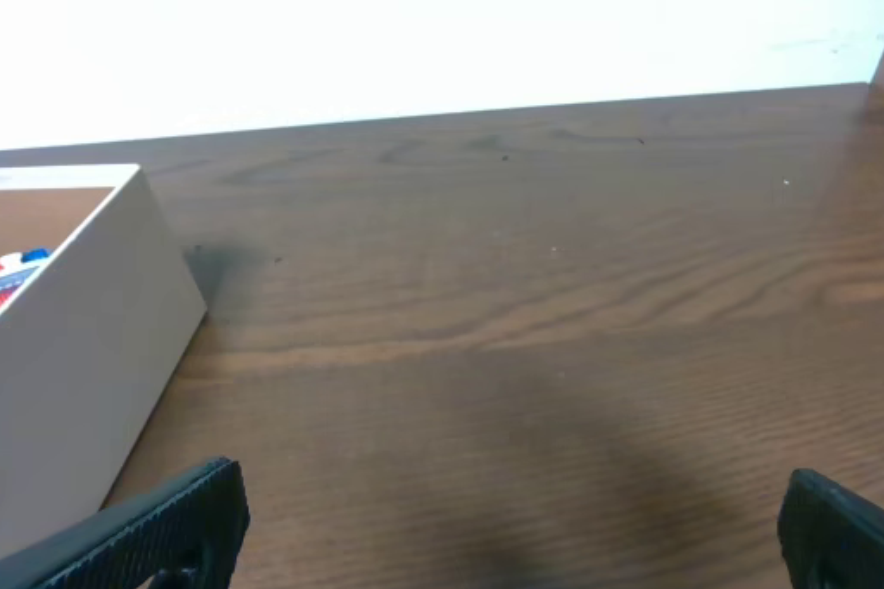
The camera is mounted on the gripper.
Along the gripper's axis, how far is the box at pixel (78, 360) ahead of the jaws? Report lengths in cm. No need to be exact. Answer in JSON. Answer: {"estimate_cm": 13}
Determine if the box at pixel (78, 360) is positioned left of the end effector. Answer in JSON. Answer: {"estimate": true}
